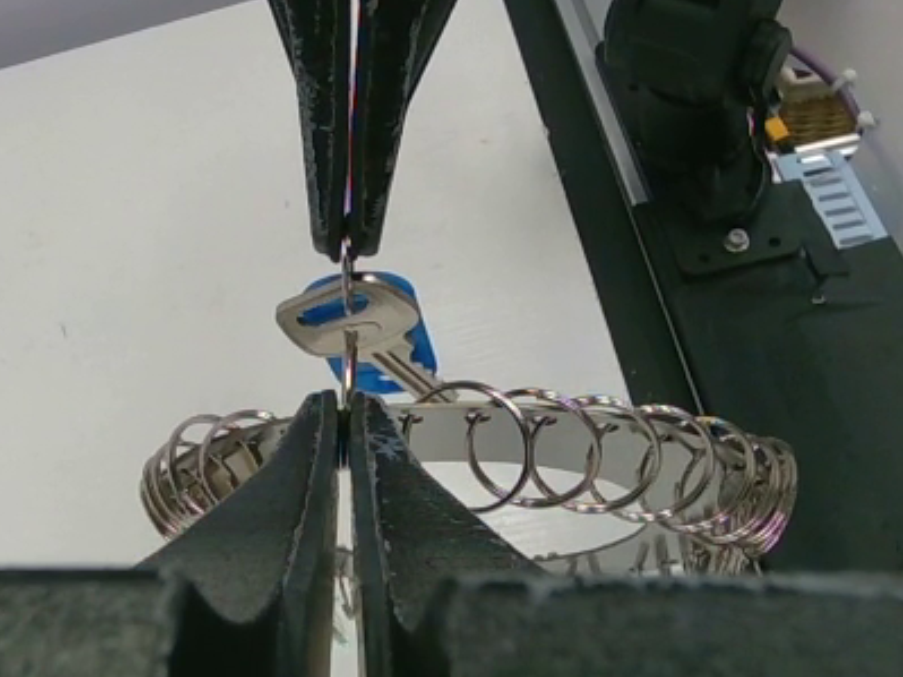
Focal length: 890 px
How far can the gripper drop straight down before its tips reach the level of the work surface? 33.0 cm
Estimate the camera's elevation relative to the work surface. 46.3 cm
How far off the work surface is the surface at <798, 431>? 0.0 cm
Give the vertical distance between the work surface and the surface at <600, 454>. 30.6 cm
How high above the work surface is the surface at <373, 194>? 34.5 cm
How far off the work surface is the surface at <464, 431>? 31.4 cm
